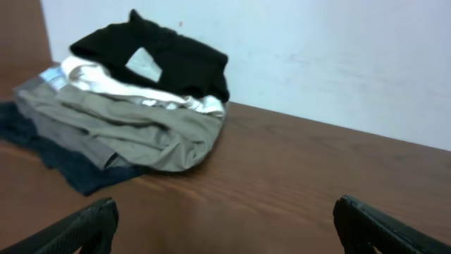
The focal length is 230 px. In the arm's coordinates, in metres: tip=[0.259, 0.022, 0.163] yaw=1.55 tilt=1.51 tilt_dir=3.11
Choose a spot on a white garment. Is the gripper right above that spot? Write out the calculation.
White garment: at (87, 75)
Spot straight below the gripper: below the picture
Gap right in the picture ≈ -0.193 m
Gap up in the picture ≈ 0.251 m
Picture right, in the arm's axes = (cos(yaw), sin(yaw)) = (cos(1.55), sin(1.55)) = (0.021, 1.000)
Picture up, in the arm's axes = (-sin(yaw), cos(yaw)) = (-1.000, 0.021)
Move = gap right × picture right + gap up × picture up = -0.193 × (0.021, 1.000) + 0.251 × (-1.000, 0.021) = (-0.255, -0.188) m
Goal = tip + move = (0.259, 0.022) + (-0.255, -0.188) = (0.004, -0.166) m
Length of the move = √((-0.255)² + (-0.188)²) = 0.317 m
Lined up (within 0.02 m)? 0.317 ≥ 0.02, so no
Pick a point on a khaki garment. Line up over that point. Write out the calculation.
Khaki garment: at (162, 137)
Spot straight below the gripper: below the picture
Gap right in the picture ≈ -0.066 m
Gap up in the picture ≈ 0.188 m
Picture right, in the arm's axes = (cos(yaw), sin(yaw)) = (cos(1.55), sin(1.55)) = (0.021, 1.000)
Picture up, in the arm's axes = (-sin(yaw), cos(yaw)) = (-1.000, 0.021)
Move = gap right × picture right + gap up × picture up = -0.066 × (0.021, 1.000) + 0.188 × (-1.000, 0.021) = (-0.189, -0.062) m
Goal = tip + move = (0.259, 0.022) + (-0.189, -0.062) = (0.070, -0.040) m
Length of the move = √((-0.189)² + (-0.062)²) = 0.199 m
Lined up before the move (within 0.02 m)? 0.199 ≥ 0.02, so no
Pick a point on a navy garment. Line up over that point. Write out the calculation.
Navy garment: at (88, 179)
Spot straight below the gripper: below the picture
Gap right in the picture ≈ -0.147 m
Gap up in the picture ≈ 0.152 m
Picture right, in the arm's axes = (cos(yaw), sin(yaw)) = (cos(1.55), sin(1.55)) = (0.021, 1.000)
Picture up, in the arm's axes = (-sin(yaw), cos(yaw)) = (-1.000, 0.021)
Move = gap right × picture right + gap up × picture up = -0.147 × (0.021, 1.000) + 0.152 × (-1.000, 0.021) = (-0.155, -0.144) m
Goal = tip + move = (0.259, 0.022) + (-0.155, -0.144) = (0.104, -0.122) m
Length of the move = √((-0.155)² + (-0.144)²) = 0.212 m
Lined up before the move (within 0.02 m)? 0.212 ≥ 0.02, so no
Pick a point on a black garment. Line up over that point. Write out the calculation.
Black garment: at (192, 63)
Spot straight below the gripper: below the picture
Gap right in the picture ≈ -0.055 m
Gap up in the picture ≈ 0.321 m
Picture right, in the arm's axes = (cos(yaw), sin(yaw)) = (cos(1.55), sin(1.55)) = (0.021, 1.000)
Picture up, in the arm's axes = (-sin(yaw), cos(yaw)) = (-1.000, 0.021)
Move = gap right × picture right + gap up × picture up = -0.055 × (0.021, 1.000) + 0.321 × (-1.000, 0.021) = (-0.322, -0.048) m
Goal = tip + move = (0.259, 0.022) + (-0.322, -0.048) = (-0.063, -0.026) m
Length of the move = √((-0.322)² + (-0.048)²) = 0.326 m
Lined up before the move (within 0.02 m)? 0.326 ≥ 0.02, so no
